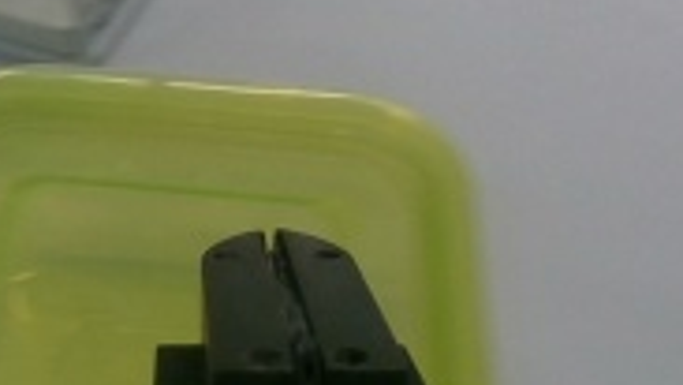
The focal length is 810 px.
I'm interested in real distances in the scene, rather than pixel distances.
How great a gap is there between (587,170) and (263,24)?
0.345ft

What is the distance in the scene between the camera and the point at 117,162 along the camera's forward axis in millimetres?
210

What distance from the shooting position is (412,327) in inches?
7.88

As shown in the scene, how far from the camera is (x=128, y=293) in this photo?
0.629 ft

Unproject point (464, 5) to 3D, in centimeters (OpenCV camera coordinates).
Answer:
(3.8, -6.0, 27.9)

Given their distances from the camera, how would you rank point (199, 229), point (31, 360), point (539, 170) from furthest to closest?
point (539, 170) → point (199, 229) → point (31, 360)

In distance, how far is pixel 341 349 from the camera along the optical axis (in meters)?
0.082

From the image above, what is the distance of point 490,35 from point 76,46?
0.424 feet

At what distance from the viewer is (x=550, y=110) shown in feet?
0.835

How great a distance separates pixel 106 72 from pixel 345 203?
0.081m

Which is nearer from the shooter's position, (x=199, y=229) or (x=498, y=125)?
(x=199, y=229)

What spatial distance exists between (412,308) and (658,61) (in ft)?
0.416

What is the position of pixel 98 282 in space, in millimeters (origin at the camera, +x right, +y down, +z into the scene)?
(-60, 22, 192)

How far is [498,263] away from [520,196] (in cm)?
2.4

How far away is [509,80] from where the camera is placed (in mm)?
259

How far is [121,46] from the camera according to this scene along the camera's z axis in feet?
0.799

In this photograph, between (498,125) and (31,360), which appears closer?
(31,360)

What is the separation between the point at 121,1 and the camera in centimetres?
24.5

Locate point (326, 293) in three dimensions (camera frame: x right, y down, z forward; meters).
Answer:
(-0.002, 0.012, 0.093)

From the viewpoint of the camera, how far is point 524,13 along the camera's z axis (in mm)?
281

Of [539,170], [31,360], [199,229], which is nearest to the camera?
[31,360]

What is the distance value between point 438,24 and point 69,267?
0.143 meters

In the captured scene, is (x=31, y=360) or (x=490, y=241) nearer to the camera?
(x=31, y=360)
